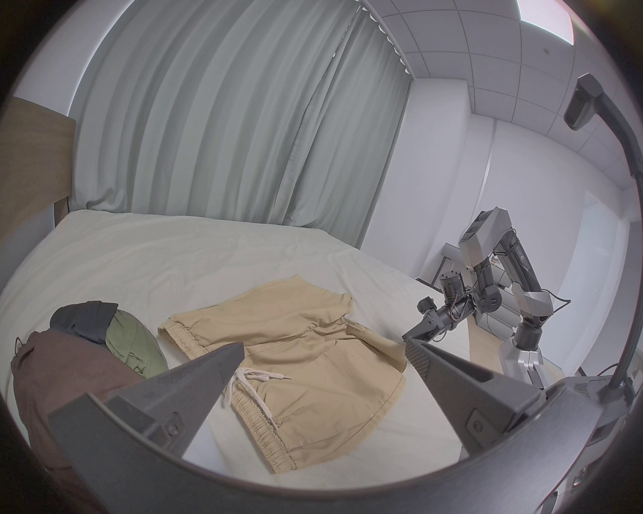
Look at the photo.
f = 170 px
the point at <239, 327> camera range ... 259 millimeters
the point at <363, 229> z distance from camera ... 2258 millimeters
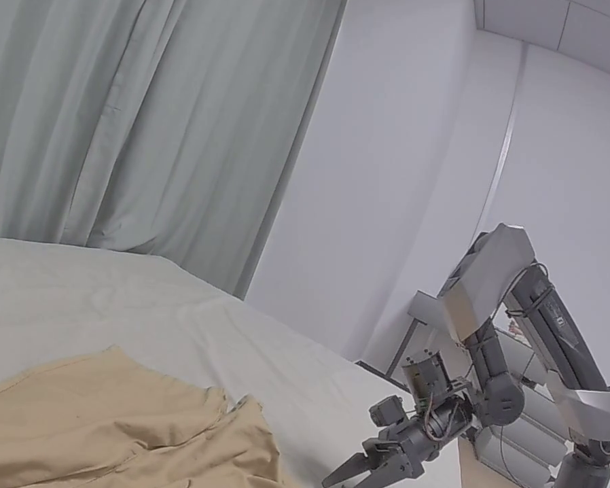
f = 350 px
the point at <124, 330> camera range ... 632 millimeters
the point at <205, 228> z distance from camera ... 1923 millimeters
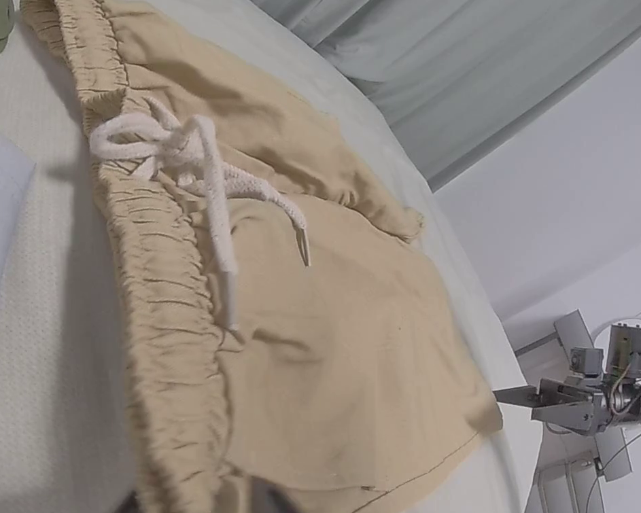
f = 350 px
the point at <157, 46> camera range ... 157 millimeters
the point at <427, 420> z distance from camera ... 239 millimeters
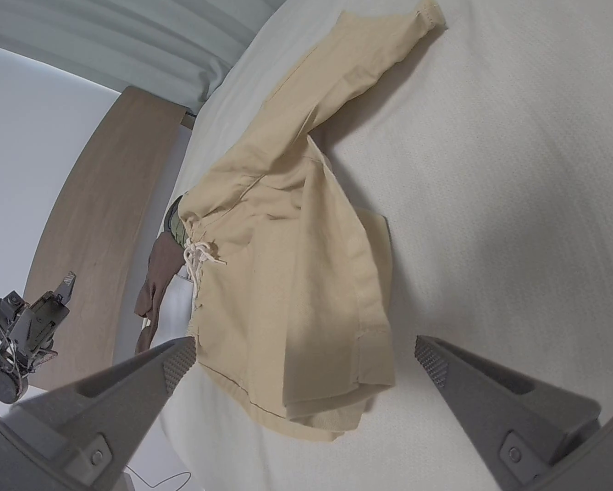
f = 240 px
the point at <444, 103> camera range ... 126 millimeters
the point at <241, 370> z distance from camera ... 223 millimeters
